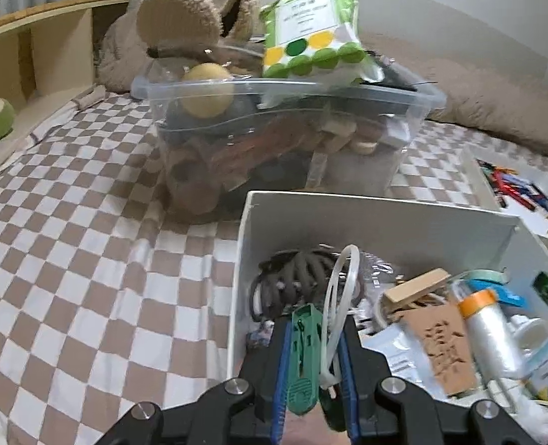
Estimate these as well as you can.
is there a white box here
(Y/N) Y
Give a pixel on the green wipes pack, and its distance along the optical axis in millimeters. (310, 31), 273mm
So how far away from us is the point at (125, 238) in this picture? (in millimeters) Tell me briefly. The distance between the lens and the point at (125, 238) is 360mm.
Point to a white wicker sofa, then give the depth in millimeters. I don't see any white wicker sofa in this image.
